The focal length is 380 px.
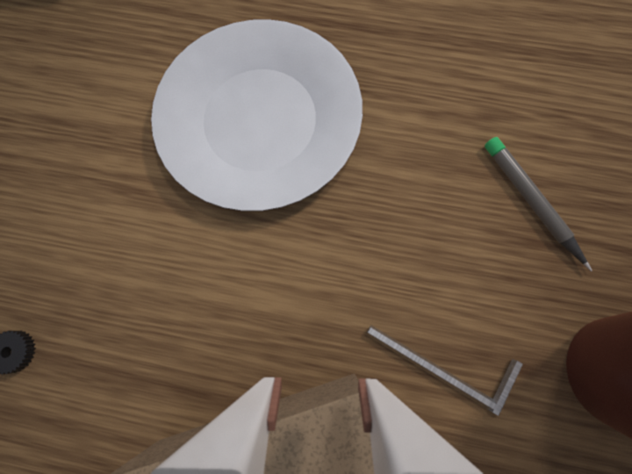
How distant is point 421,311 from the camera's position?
0.239m

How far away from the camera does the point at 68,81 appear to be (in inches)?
11.16

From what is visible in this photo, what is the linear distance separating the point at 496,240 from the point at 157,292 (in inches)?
8.71

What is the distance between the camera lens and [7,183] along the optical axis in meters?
0.266

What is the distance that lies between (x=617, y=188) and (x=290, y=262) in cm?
22.1

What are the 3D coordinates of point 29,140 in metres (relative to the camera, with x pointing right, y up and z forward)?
(-0.205, 0.069, 0.273)

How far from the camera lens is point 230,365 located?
235 mm

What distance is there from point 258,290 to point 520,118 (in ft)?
0.706

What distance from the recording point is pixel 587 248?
24.4cm

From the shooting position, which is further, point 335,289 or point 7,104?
point 7,104

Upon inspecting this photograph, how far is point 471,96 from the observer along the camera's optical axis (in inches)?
10.66

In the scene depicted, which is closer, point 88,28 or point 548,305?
point 548,305

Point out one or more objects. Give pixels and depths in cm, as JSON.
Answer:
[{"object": "plate", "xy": [256, 115], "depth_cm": 26.8}, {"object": "gear", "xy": [18, 351], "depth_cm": 23.3}, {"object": "hex key", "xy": [450, 378], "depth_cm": 22.4}, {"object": "pen", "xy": [535, 198], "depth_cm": 24.3}]

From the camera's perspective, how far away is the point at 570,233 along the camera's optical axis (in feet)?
0.777

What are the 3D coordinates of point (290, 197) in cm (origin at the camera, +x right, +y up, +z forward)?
(-1.6, 2.5, 24.1)

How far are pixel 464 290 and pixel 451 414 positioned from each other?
0.244 feet

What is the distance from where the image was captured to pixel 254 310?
0.794 feet

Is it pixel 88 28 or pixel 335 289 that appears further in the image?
pixel 88 28
